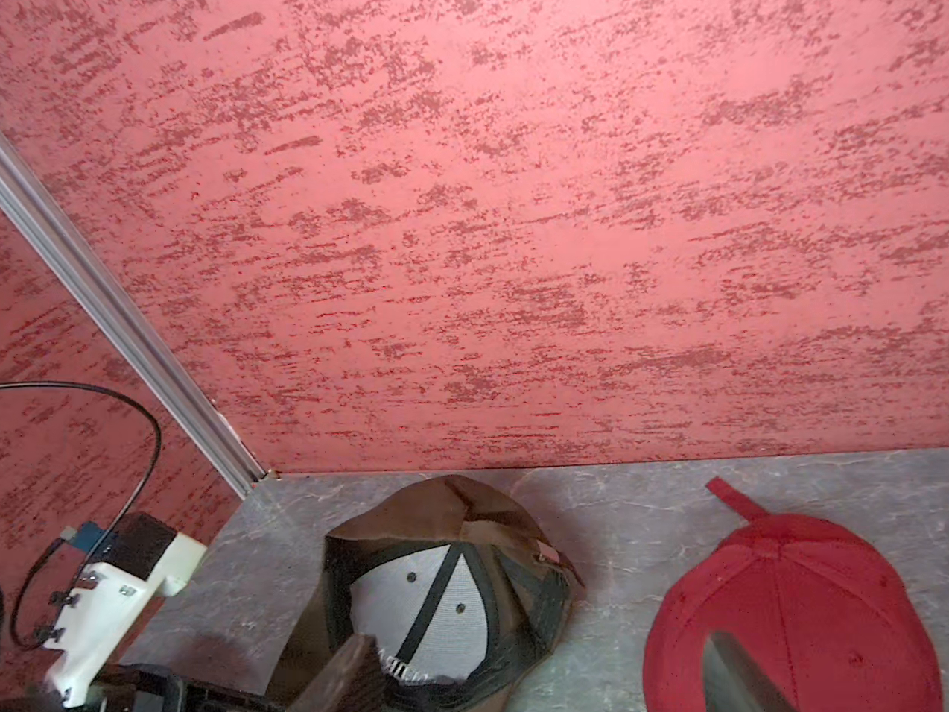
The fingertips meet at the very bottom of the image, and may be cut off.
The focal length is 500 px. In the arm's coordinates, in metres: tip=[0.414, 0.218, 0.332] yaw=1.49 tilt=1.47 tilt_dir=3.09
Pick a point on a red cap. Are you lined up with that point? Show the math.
Red cap: pixel (833, 637)
Going straight down, the gripper lands: below the picture
Gap right in the picture ~ 0.099 m
Gap up in the picture ~ 0.111 m
Picture right, in the arm's axes = (cos(yaw), sin(yaw)) = (cos(1.49), sin(1.49)) = (0.081, 0.997)
Picture up, in the arm's axes = (-sin(yaw), cos(yaw)) = (-0.997, 0.081)
Move = gap right * picture right + gap up * picture up = 0.099 * (0.081, 0.997) + 0.111 * (-0.997, 0.081) = (-0.103, 0.108) m
Target = tip + move = (0.414, 0.218) + (-0.103, 0.108) = (0.311, 0.326) m
Distance to move = sqrt((-0.103)**2 + 0.108**2) = 0.149 m
Lined up (within 0.02 m)? 0.149 >= 0.02, so no
